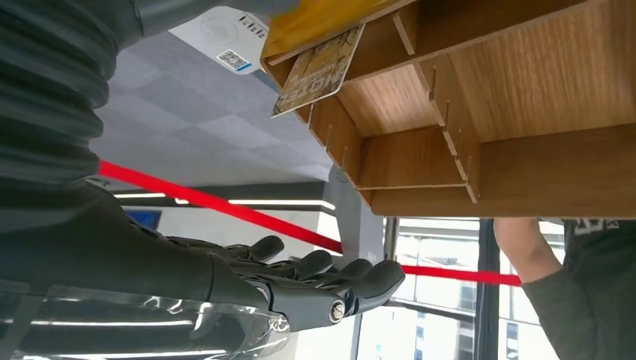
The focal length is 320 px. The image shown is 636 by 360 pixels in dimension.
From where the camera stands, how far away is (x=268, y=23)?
0.251 m

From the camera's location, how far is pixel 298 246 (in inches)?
134.63

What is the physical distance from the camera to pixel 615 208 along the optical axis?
0.663ft

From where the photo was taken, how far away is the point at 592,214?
208 millimetres

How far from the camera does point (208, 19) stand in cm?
25.3

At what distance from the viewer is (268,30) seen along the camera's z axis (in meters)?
0.256
